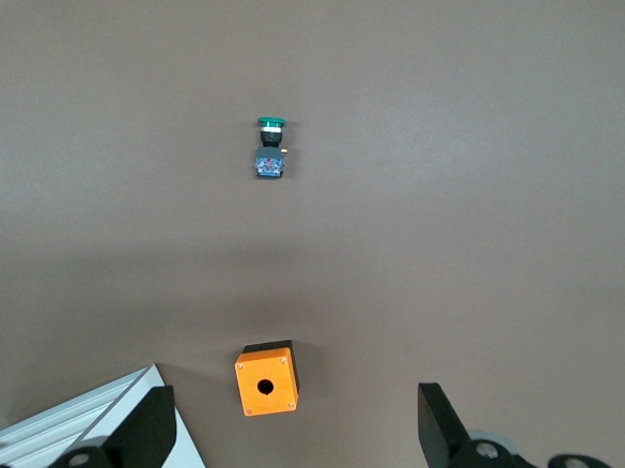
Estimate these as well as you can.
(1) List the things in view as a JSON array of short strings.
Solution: ["green-capped push-button", "orange and black box with a round hole", "silver ridged metal piece", "black gripper parts", "plain grey-beige surface"]
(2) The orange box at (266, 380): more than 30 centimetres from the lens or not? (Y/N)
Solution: Y
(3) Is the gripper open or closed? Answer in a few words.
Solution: It looks open.
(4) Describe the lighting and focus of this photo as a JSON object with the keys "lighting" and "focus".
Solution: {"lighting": "even, with soft shadows", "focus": "mostly sharp"}
